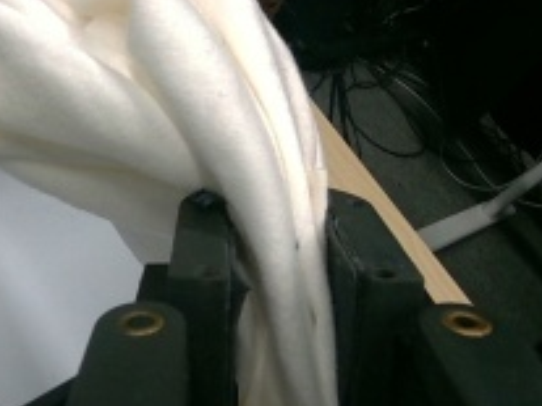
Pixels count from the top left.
<question>How far does the cloth at (103, 95) lie from the point of view of this shot (cm)?</question>
<answer>9.1cm</answer>
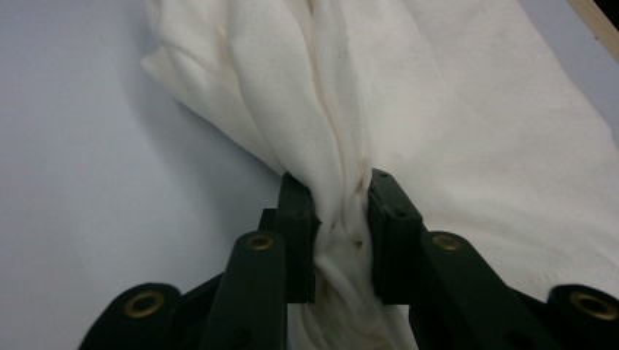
<question>How far does the point at (88, 199) lie from the point of view of this shot (cm)?</question>
<answer>9.7cm</answer>
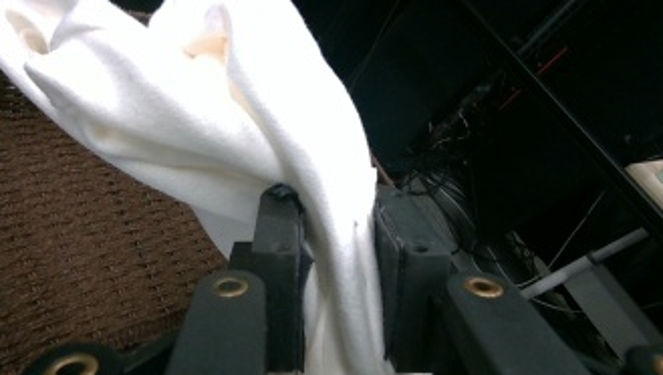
<question>How far does the point at (343, 289) lie from the point of view of this shot (cm)?</question>
<answer>8.9cm</answer>
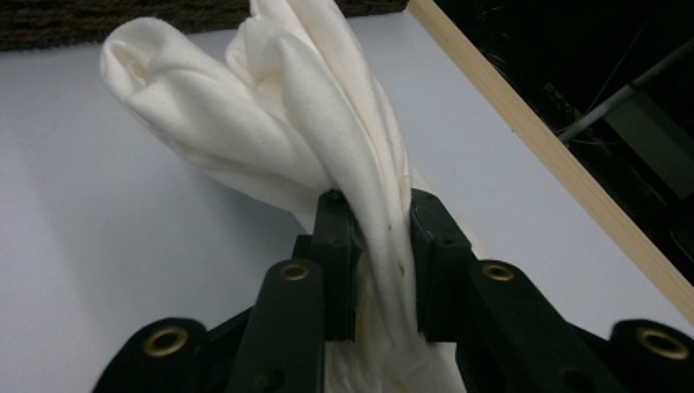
<question>How far does the cloth at (270, 115) lie from the point of view of this shot (cm)?</question>
<answer>9.2cm</answer>
